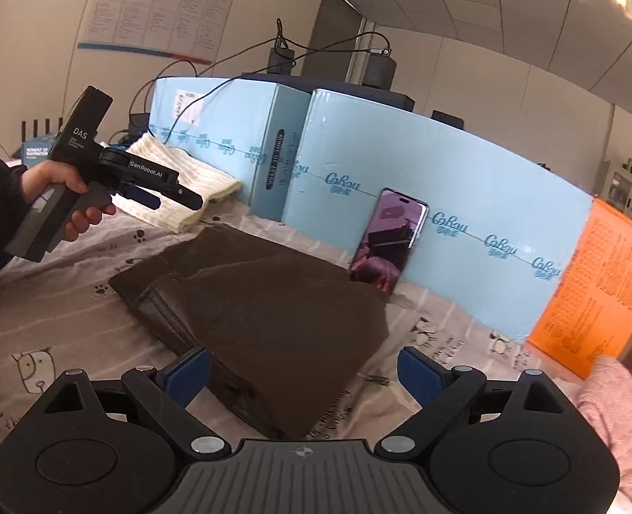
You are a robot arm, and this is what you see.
farther one between the surface at (376, 79) and the surface at (531, 142): The surface at (531, 142)
the surface at (316, 228) → the surface at (376, 79) length: 28.8 cm
additional distance the surface at (307, 35) beyond the surface at (297, 247): 245.7 cm
the surface at (316, 228) depth estimate: 54.1 cm
